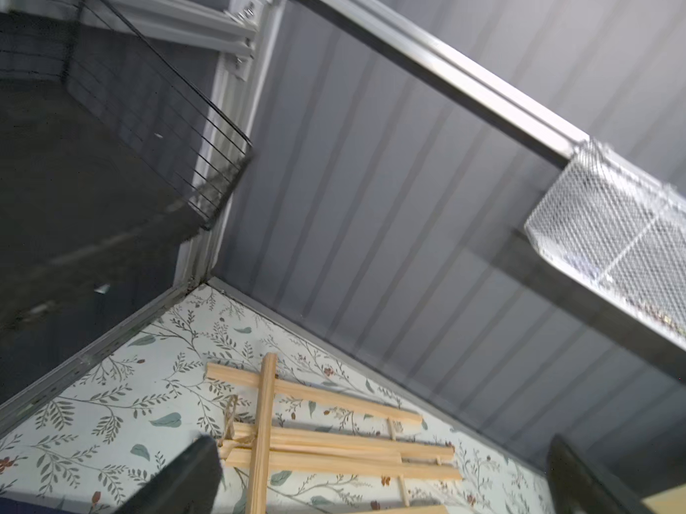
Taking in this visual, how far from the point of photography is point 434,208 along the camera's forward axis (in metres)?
0.482

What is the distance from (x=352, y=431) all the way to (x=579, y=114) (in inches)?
19.78

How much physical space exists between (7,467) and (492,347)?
1.949ft

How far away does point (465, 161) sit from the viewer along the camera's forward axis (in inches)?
17.46

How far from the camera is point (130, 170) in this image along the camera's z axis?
261 millimetres

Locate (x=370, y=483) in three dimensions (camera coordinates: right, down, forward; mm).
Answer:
(40, 291, 450)

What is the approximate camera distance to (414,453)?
494 mm

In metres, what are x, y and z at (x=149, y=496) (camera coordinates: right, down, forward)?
(-0.041, 0.048, 0.075)

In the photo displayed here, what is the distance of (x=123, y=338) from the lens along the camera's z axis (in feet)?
1.608

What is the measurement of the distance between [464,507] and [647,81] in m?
0.569

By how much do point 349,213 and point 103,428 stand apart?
0.387 m

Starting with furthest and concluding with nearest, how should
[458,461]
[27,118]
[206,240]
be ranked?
[206,240] > [458,461] > [27,118]

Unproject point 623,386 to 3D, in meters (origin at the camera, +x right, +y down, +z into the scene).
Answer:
(0.450, 0.195, 0.485)

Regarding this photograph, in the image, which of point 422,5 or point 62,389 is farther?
point 62,389

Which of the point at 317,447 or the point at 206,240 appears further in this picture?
the point at 206,240

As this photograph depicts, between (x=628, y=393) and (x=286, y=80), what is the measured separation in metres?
0.693

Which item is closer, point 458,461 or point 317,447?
point 317,447

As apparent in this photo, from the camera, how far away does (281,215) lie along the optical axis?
572mm

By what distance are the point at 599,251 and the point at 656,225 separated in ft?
0.171

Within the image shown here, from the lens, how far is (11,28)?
0.242 metres

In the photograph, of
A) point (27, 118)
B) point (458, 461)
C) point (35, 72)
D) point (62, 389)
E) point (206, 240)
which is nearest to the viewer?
point (27, 118)

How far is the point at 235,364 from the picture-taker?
0.515m

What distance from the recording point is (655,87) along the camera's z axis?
33.9 cm
